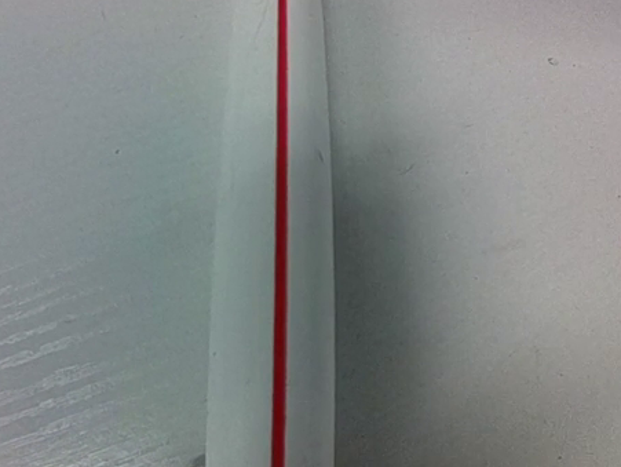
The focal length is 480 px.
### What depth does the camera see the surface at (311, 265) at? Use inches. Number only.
4.2

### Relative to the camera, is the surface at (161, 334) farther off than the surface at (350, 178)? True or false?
False

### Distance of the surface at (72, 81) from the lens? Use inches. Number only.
4.3

